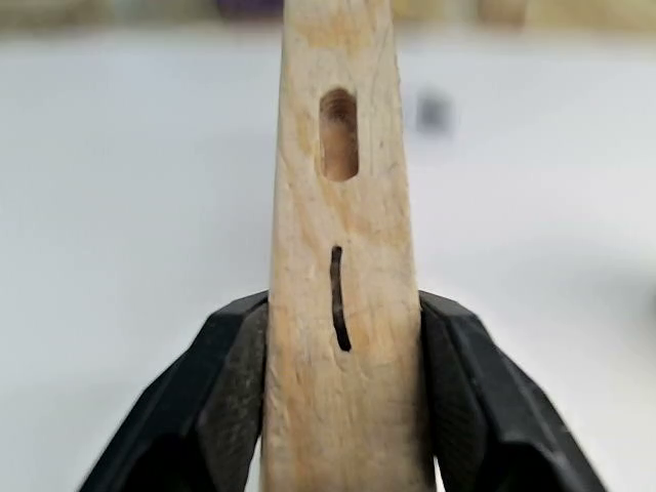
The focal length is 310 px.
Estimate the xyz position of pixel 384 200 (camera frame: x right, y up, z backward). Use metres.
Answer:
(0.014, 0.019, -0.087)

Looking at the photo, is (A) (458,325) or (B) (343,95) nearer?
(A) (458,325)

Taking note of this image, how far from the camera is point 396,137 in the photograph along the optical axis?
0.302 feet

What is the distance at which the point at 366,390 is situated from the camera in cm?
7.3

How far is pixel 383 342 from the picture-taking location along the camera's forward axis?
77 millimetres

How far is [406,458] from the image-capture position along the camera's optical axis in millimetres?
68

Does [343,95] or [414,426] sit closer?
[414,426]

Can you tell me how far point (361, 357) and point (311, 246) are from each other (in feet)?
0.104

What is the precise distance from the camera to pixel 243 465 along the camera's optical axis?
68 millimetres

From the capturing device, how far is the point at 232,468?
62mm

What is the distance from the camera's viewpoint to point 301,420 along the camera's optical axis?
7.1cm

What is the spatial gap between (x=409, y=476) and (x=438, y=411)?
0.051 ft

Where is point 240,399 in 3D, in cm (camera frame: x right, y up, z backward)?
(-2.0, -2.8, -6.5)

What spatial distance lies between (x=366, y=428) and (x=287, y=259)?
45mm

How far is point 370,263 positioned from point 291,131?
47mm

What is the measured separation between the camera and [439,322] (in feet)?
0.229

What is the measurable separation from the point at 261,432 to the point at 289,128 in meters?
0.083

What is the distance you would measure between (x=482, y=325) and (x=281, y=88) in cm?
8.9

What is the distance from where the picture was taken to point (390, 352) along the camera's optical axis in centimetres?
7.6

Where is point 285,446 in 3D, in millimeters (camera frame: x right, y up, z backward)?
(-12, -40, -70)
